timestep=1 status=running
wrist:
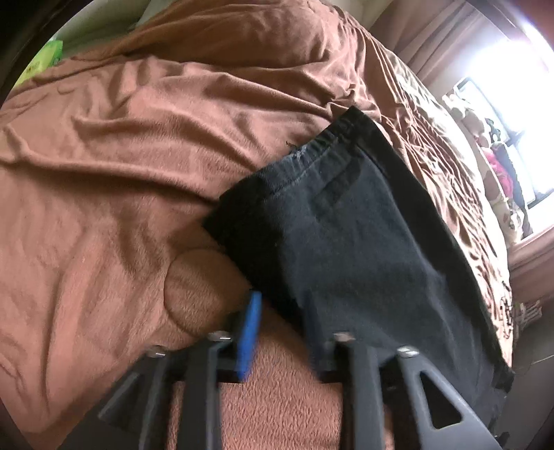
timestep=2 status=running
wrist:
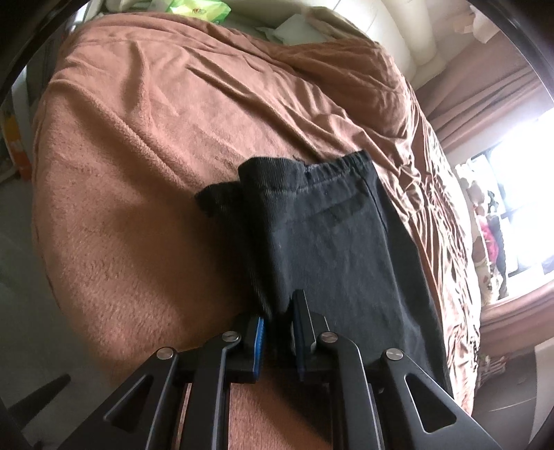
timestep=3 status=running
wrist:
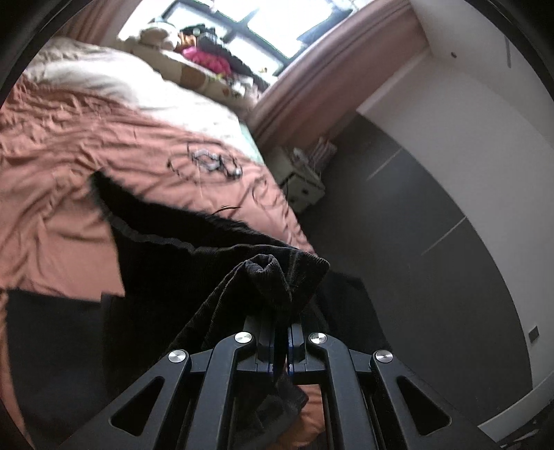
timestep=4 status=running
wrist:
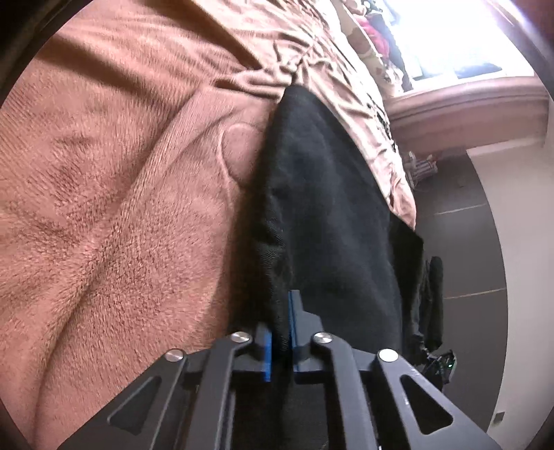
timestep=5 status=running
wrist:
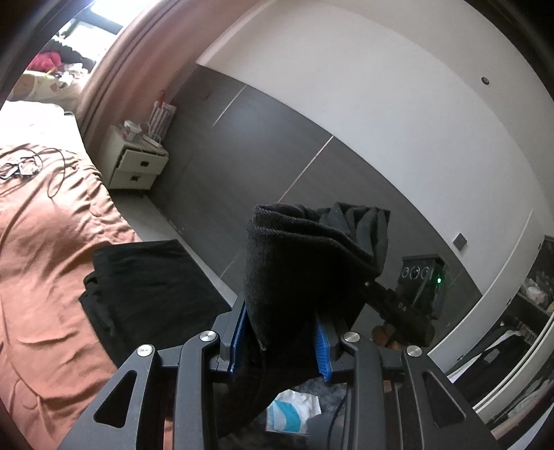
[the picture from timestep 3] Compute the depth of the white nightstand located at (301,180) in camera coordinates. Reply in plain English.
From where the picture was taken, the white nightstand located at (301,180) is about 1.513 m away.
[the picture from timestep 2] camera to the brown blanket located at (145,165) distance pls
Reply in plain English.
The camera sees the brown blanket located at (145,165) at a depth of 0.094 m.
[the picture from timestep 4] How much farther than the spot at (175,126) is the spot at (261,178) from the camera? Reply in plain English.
The difference in camera distance, the spot at (261,178) minus the spot at (175,126), is 0.033 m.
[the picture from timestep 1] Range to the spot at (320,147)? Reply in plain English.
The camera is separated from the spot at (320,147) by 0.175 m.
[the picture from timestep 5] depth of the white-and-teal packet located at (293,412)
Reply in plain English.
From where the picture was taken, the white-and-teal packet located at (293,412) is about 0.771 m away.
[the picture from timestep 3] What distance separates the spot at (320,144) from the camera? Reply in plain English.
The z-distance from the camera to the spot at (320,144) is 1.603 m.
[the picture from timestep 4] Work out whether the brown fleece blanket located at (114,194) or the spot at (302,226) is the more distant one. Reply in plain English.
For the brown fleece blanket located at (114,194) versus the spot at (302,226), the deeper object is the spot at (302,226).
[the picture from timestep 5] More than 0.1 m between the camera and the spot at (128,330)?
Yes.
